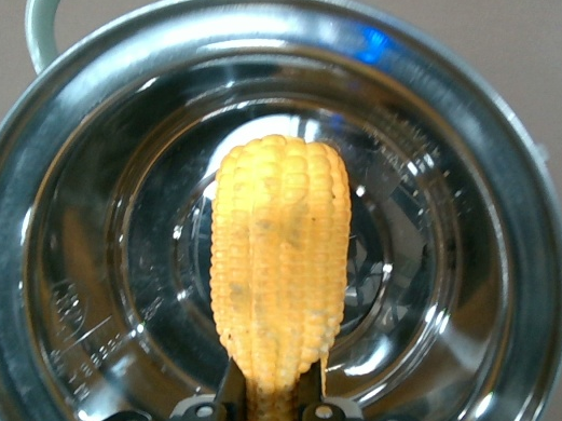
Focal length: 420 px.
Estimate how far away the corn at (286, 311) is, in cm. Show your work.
Physical size ~ 4.4 cm
Opposite edges: (212, 309), (342, 314)
Size in the image = sqrt((342 - 212)**2 + (314 - 309)**2) = 130 px
Depth = focal length * physical size / size in the image = 420 * 4.4 / 130 = 14.2 cm
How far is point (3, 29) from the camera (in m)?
0.279
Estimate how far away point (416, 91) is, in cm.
15.8
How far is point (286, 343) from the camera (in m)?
0.137
